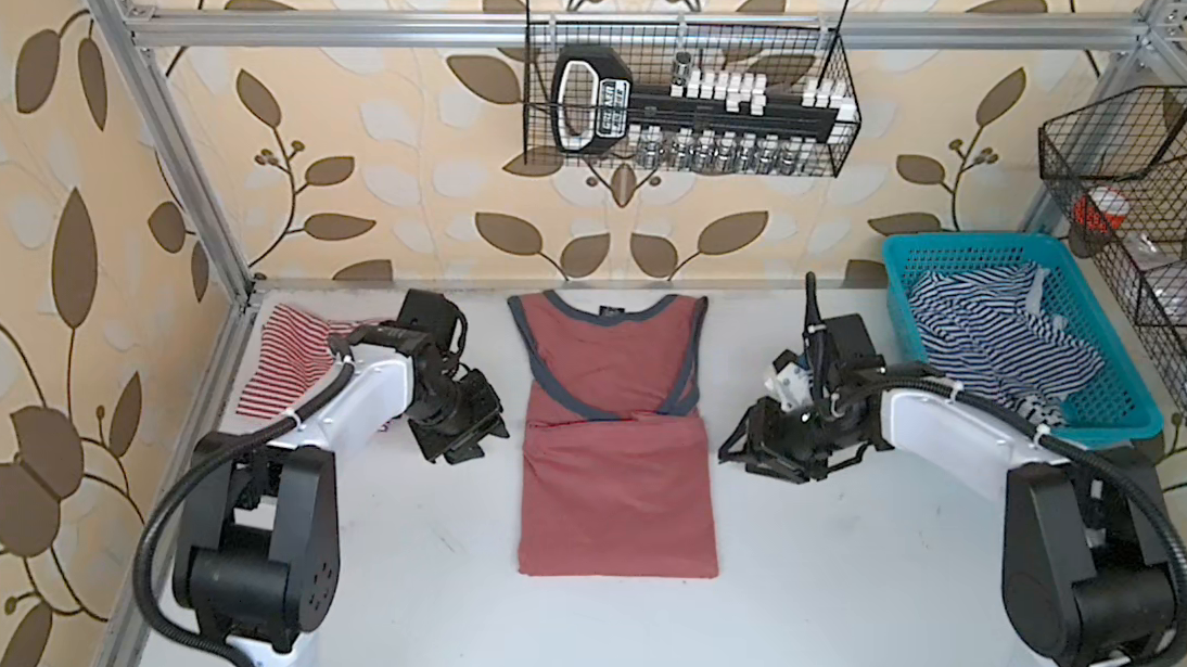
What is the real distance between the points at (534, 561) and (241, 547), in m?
0.437
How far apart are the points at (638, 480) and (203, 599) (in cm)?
56.8
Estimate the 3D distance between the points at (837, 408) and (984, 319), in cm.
52.7
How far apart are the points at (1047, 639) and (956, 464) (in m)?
0.143
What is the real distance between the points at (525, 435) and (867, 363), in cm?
45.1
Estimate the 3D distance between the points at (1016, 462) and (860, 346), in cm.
26.4
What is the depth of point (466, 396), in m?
0.862
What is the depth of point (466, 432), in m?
0.868
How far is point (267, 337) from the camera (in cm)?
110.8
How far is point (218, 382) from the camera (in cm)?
117.4
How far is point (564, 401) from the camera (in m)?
1.083
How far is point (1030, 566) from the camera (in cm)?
52.8
